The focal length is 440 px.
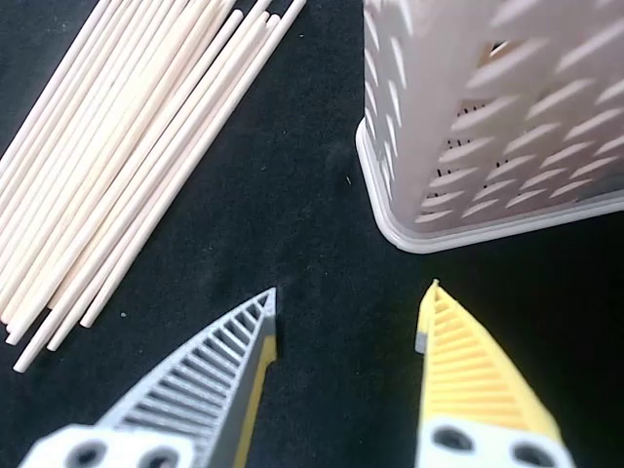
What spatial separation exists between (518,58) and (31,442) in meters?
0.212

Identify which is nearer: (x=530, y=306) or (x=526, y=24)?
(x=526, y=24)

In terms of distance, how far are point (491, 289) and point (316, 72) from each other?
0.424 ft

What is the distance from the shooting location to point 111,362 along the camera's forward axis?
0.603ft

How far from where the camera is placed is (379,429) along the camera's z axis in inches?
6.46

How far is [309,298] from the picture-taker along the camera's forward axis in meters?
0.182

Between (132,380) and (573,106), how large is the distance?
17.8 centimetres

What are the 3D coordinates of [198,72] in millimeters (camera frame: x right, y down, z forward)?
(-52, -79, 224)

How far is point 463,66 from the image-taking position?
85 mm

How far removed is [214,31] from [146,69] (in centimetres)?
4.1

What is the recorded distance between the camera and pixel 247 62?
22.4 cm

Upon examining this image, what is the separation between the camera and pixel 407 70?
95 millimetres

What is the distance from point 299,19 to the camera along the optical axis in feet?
0.757

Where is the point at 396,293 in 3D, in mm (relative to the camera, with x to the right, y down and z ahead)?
(38, 26, 179)

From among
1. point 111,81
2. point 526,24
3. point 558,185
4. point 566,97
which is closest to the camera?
point 526,24

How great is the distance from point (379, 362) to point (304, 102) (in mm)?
124

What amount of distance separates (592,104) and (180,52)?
191 mm

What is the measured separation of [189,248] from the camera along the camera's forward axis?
0.196m

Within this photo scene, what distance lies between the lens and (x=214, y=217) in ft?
0.654

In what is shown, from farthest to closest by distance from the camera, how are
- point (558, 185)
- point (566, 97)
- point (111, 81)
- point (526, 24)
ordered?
point (111, 81) > point (558, 185) > point (566, 97) > point (526, 24)

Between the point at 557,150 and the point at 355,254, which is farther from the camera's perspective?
the point at 355,254

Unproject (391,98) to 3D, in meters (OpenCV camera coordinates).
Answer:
(0.024, -0.035, 0.118)

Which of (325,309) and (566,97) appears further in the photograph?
(325,309)
